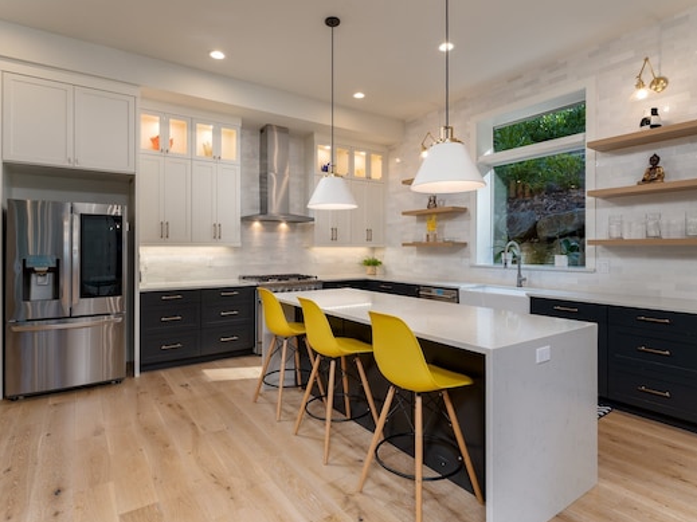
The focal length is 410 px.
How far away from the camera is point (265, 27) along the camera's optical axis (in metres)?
3.38

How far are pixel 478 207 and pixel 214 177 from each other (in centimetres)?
318

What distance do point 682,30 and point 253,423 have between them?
14.6 feet

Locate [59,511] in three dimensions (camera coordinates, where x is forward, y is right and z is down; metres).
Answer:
(1.84, -1.38, 1.19)

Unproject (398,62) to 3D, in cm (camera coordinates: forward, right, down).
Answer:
(411, 49, -200)

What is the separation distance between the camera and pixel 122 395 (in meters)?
3.37

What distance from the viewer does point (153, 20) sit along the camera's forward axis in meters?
3.21

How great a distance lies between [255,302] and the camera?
15.3 feet

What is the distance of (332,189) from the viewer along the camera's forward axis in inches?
123

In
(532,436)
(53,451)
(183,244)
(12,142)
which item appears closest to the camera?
(532,436)

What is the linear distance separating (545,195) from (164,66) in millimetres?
4177

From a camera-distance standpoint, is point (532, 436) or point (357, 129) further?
point (357, 129)

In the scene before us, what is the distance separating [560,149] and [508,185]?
739 mm

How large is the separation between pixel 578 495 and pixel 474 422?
0.61 metres

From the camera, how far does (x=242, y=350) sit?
4667mm

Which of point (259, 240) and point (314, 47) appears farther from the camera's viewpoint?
point (259, 240)

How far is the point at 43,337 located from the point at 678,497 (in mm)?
4393

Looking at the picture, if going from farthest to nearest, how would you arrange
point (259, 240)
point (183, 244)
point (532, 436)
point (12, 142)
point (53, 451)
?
point (259, 240) > point (183, 244) > point (12, 142) > point (53, 451) > point (532, 436)

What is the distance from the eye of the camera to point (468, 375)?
2133 mm

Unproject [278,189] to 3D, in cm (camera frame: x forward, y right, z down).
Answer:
(515, -91, -92)

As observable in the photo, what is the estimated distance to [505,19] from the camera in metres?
3.39

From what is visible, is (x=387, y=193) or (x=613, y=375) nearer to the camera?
(x=613, y=375)

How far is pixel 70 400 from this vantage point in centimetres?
322
